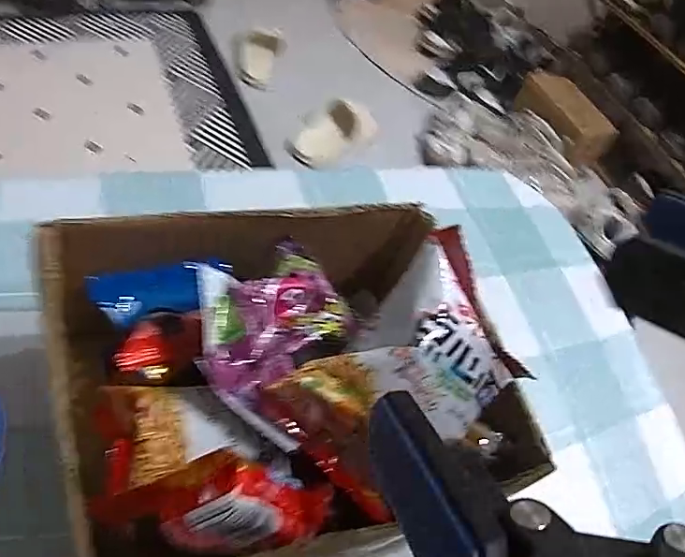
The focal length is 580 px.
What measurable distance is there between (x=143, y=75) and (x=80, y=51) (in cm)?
22.0

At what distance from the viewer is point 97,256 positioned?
0.30m

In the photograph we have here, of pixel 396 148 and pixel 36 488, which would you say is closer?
pixel 36 488

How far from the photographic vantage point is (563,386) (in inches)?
19.86

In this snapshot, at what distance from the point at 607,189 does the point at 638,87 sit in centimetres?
39.7

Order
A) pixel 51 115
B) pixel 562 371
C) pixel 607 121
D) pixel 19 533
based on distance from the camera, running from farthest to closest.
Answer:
pixel 607 121
pixel 51 115
pixel 562 371
pixel 19 533

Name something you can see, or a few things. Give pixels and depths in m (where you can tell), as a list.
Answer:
- open cardboard box [64, 395]
- red packet [232, 512]
- white-and-red packet [457, 358]: 0.325 m

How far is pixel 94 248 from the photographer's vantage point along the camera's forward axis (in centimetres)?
30.0

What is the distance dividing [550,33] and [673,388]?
1.61 metres

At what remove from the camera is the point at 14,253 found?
0.38m

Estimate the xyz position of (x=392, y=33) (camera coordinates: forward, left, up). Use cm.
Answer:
(206.3, -22.7, 91.8)

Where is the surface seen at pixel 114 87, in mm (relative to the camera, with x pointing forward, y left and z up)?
(1425, 608, 527)

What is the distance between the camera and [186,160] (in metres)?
1.35

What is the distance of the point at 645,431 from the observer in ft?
1.65

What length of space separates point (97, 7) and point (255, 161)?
0.85m

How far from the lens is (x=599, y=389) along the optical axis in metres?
0.52

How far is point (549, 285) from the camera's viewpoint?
58.7 centimetres
